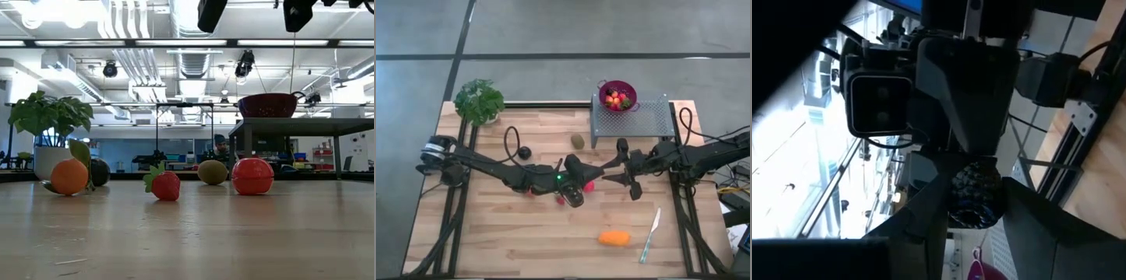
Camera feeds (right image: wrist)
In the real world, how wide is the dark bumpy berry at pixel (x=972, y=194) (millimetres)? Roughly 19 millimetres.
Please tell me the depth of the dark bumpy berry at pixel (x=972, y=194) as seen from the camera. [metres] Roughly 0.089 metres.
